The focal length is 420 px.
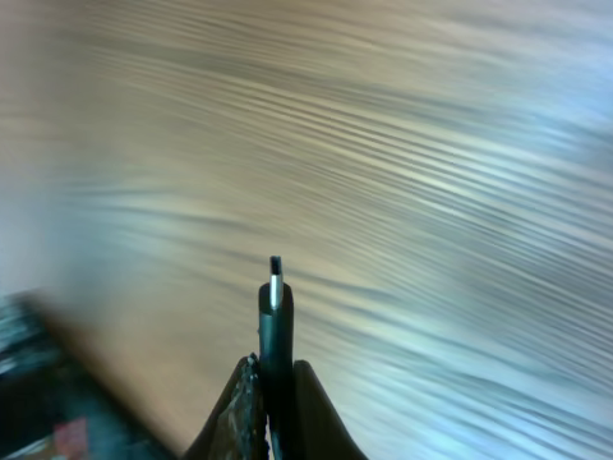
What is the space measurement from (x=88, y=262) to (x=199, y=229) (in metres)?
0.160

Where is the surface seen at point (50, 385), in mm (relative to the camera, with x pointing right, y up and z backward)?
(-227, -137, -353)

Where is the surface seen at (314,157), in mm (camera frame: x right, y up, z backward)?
(4, 37, -213)

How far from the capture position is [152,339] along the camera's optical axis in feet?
1.059

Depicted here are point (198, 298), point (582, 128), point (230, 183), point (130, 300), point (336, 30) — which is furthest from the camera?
point (130, 300)

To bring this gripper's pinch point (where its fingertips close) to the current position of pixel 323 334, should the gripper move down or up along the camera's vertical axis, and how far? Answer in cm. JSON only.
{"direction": "down", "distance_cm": 2.2}

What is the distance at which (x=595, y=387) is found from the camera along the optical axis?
0.158 meters

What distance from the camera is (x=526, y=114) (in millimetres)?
158

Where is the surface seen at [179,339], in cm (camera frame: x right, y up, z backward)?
(-9.4, -8.1, -30.2)

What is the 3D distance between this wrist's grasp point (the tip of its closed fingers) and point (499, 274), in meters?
0.114

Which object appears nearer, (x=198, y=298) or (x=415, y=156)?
(x=415, y=156)

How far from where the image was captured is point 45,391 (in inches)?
13.68

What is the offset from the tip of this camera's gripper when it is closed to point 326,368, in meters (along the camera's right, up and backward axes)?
(0.015, -0.042, -0.134)

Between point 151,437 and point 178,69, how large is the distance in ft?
0.961

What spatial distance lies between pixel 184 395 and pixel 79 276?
0.163m

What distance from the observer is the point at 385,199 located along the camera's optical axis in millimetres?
195

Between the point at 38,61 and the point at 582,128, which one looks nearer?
the point at 582,128

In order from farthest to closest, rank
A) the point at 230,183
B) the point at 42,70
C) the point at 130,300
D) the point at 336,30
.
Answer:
1. the point at 42,70
2. the point at 130,300
3. the point at 230,183
4. the point at 336,30

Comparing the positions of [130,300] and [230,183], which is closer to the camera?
[230,183]

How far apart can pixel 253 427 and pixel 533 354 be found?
14.7cm

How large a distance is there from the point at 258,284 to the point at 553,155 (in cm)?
16.2

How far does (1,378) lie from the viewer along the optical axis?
0.336m

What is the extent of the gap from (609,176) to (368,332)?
12.0 cm

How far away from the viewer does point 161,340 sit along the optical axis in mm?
316

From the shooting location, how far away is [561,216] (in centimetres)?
15.7

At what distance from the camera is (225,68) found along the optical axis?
23.8 centimetres

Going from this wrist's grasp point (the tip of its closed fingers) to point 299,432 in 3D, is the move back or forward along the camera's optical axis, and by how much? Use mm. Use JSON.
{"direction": "back", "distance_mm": 33}
